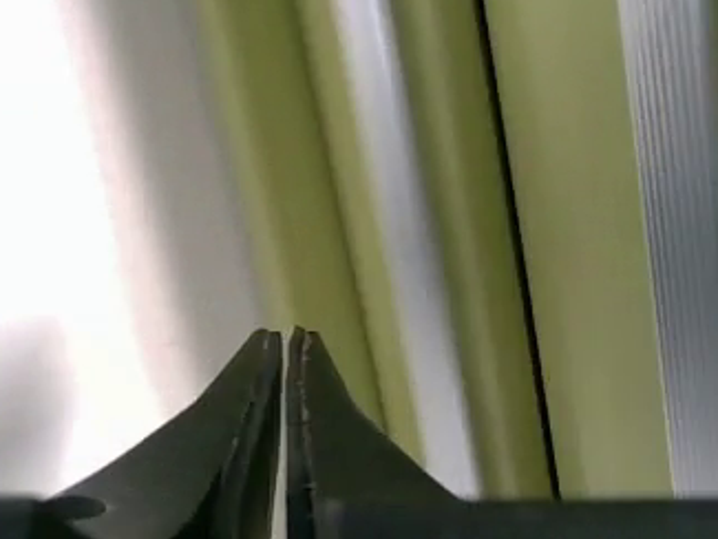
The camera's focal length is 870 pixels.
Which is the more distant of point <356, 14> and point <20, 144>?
point <20, 144>
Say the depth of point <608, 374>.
14.6 centimetres
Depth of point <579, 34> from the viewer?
12.4 centimetres
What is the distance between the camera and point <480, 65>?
15.1 centimetres
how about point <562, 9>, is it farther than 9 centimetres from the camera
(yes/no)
yes
